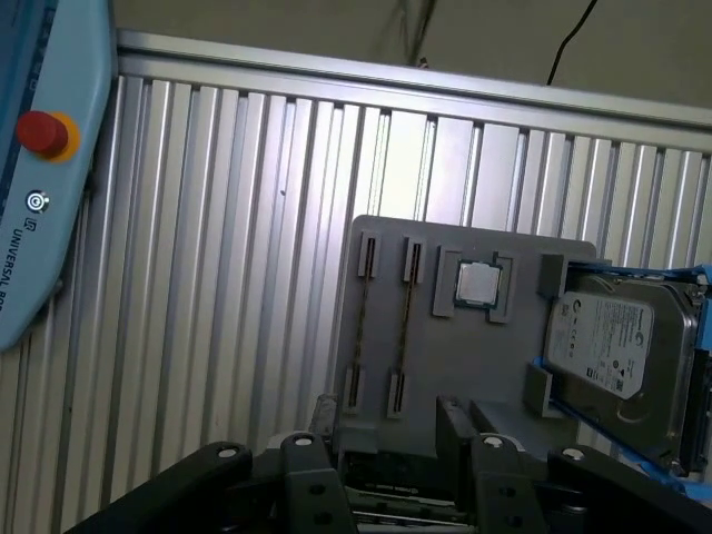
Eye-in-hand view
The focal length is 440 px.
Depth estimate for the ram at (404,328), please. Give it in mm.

363

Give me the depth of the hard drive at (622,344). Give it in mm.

270

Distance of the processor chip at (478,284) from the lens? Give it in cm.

35

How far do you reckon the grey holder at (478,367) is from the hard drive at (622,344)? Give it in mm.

122

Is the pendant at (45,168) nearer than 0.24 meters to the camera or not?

no

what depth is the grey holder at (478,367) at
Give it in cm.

37

